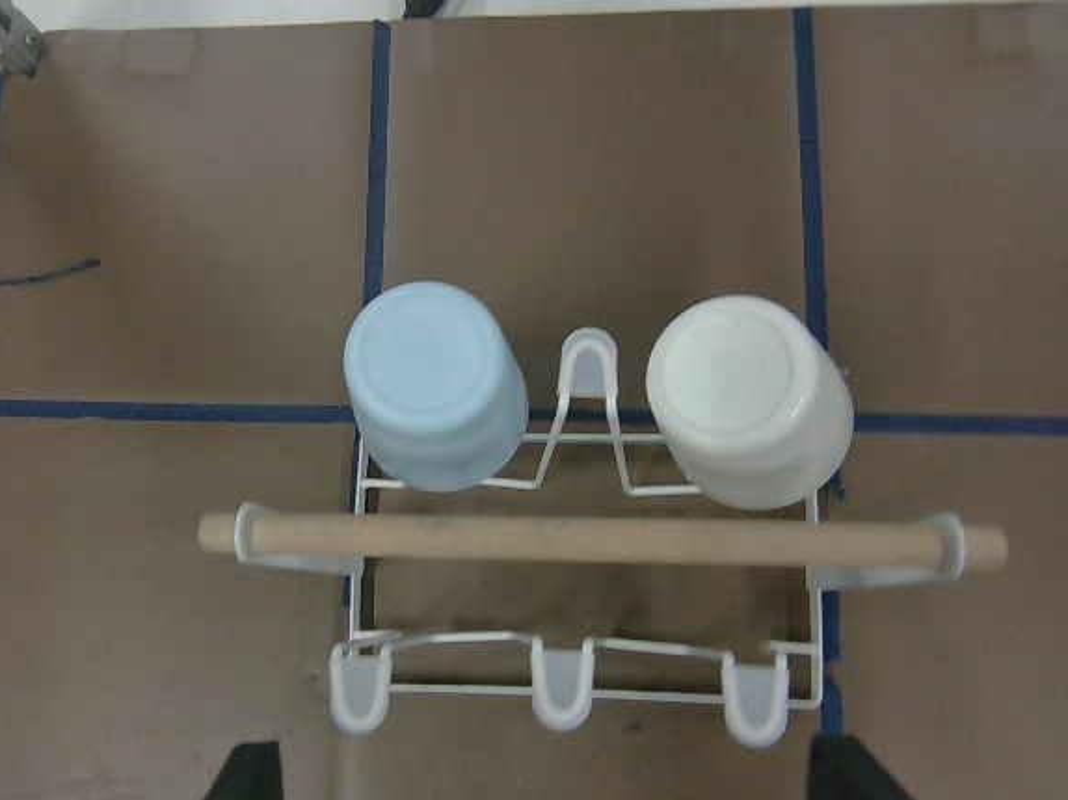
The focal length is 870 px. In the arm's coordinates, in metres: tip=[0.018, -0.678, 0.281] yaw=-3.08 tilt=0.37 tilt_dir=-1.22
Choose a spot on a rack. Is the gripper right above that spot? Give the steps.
Rack: at (585, 693)
Spot straight below the gripper: (558, 718)
Error right in the picture ≈ 0.008 m
Error up in the picture ≈ 0.007 m
Picture right, in the arm's axes = (cos(yaw), sin(yaw)) = (cos(-3.08), sin(-3.08)) = (-0.998, -0.062)
Picture up, in the arm's axes = (-sin(yaw), cos(yaw)) = (0.062, -0.998)
Move = error right × picture right + error up × picture up = 0.008 × (-0.998, -0.062) + 0.007 × (0.062, -0.998) = (-0.008, -0.007) m
Target = tip + move = (0.018, -0.678) + (-0.008, -0.007) = (0.010, -0.685) m
Length of the move = √((-0.008)² + (-0.007)²) = 0.011 m
Lined up (within 0.02 m)? 0.011 < 0.02, so yes
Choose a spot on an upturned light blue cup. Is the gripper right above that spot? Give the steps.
Upturned light blue cup: at (430, 382)
Spot straight below the gripper: (558, 718)
Error right in the picture ≈ -0.040 m
Error up in the picture ≈ 0.114 m
Picture right, in the arm's axes = (cos(yaw), sin(yaw)) = (cos(-3.08), sin(-3.08)) = (-0.998, -0.062)
Picture up, in the arm's axes = (-sin(yaw), cos(yaw)) = (0.062, -0.998)
Move = error right × picture right + error up × picture up = -0.040 × (-0.998, -0.062) + 0.114 × (0.062, -0.998) = (0.047, -0.111) m
Target = tip + move = (0.018, -0.678) + (0.047, -0.111) = (0.065, -0.789) m
Length of the move = √(0.047² + (-0.111)²) = 0.121 m
Lined up (within 0.02 m)? 0.121 ≥ 0.02, so no
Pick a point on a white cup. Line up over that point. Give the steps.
White cup: at (748, 402)
Spot straight below the gripper: (558, 718)
Error right in the picture ≈ 0.068 m
Error up in the picture ≈ 0.102 m
Picture right, in the arm's axes = (cos(yaw), sin(yaw)) = (cos(-3.08), sin(-3.08)) = (-0.998, -0.062)
Picture up, in the arm's axes = (-sin(yaw), cos(yaw)) = (0.062, -0.998)
Move = error right × picture right + error up × picture up = 0.068 × (-0.998, -0.062) + 0.102 × (0.062, -0.998) = (-0.062, -0.106) m
Target = tip + move = (0.018, -0.678) + (-0.062, -0.106) = (-0.044, -0.784) m
Length of the move = √((-0.062)² + (-0.106)²) = 0.123 m
Lined up already (within 0.02 m)? 0.123 ≥ 0.02, so no
